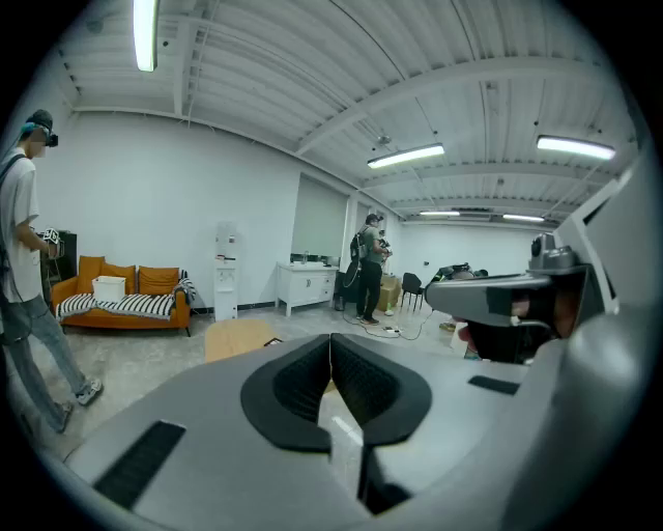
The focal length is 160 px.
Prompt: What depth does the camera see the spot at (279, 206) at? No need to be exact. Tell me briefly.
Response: Roughly 2.4 meters.

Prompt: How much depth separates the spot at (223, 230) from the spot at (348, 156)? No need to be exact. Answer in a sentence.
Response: Depth difference is 0.9 meters.

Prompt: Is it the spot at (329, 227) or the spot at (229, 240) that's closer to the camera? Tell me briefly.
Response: Looks like the spot at (229, 240).

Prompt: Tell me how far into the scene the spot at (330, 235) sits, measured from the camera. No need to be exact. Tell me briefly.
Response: Maybe 3.5 meters.

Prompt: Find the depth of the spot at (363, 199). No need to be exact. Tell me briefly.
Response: About 4.0 meters from the camera.

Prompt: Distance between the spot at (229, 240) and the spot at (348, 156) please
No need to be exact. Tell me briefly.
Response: Around 2.5 meters.

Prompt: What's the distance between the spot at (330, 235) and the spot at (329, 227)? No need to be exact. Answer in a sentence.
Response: They're about 0.2 meters apart.

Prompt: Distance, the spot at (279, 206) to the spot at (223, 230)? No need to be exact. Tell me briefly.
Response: About 1.0 meters, straight-line.

